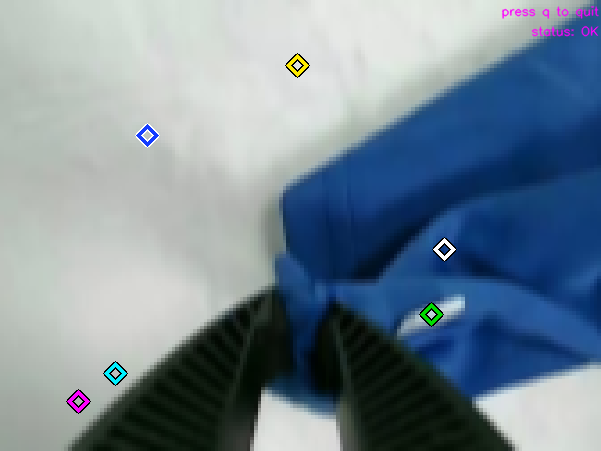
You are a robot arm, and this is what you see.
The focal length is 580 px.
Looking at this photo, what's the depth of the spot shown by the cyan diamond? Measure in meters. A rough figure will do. About 0.20 metres.
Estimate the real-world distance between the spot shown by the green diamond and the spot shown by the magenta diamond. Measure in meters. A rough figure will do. About 0.13 metres.
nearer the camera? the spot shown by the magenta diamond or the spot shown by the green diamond The spot shown by the green diamond.
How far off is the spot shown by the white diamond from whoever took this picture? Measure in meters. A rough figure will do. About 0.16 metres.
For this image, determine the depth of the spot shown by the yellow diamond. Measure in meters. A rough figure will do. About 0.18 metres.
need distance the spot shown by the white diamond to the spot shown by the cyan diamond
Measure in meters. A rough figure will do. About 0.12 metres.
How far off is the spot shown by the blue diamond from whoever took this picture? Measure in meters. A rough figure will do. About 0.19 metres.
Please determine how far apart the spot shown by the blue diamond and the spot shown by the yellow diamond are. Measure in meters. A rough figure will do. About 0.05 metres.
